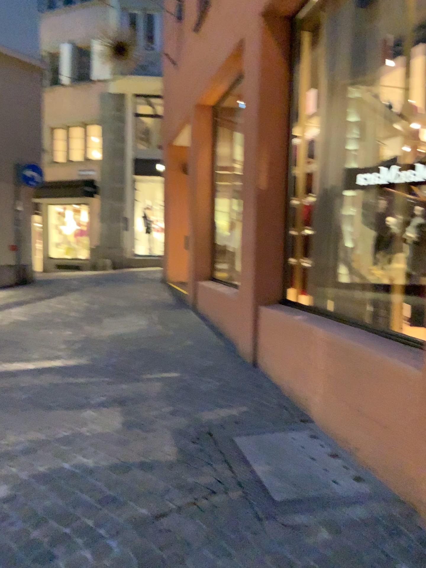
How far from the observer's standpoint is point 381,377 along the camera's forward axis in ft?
8.09

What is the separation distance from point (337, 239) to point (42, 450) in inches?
103

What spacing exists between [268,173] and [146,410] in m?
2.37

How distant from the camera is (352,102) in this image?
360cm

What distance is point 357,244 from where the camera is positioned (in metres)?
3.70

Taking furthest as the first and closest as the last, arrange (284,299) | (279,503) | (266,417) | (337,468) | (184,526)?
(284,299) > (266,417) > (337,468) > (279,503) > (184,526)

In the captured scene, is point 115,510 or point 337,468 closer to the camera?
point 115,510

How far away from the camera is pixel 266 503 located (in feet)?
7.34

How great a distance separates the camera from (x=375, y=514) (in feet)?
7.04

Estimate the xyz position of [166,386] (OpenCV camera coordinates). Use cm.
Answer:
(-38, 89, 391)

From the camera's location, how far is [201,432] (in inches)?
120

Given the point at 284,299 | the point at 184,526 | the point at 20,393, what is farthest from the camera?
the point at 284,299

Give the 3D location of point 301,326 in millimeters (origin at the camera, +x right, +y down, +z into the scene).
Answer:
(653, 352, 3455)

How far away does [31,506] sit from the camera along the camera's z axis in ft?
7.55

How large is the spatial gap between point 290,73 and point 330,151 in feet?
2.88

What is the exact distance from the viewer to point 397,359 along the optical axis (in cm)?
236

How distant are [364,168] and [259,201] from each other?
1.12 m

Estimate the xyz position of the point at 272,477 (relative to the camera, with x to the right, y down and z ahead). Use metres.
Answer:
(0.32, 1.04, 2.47)

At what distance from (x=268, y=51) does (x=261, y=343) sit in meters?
2.63

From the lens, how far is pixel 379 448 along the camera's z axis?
96.3 inches

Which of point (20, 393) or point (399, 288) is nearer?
point (399, 288)

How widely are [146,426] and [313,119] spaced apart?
3.03m

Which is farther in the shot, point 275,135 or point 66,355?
point 66,355
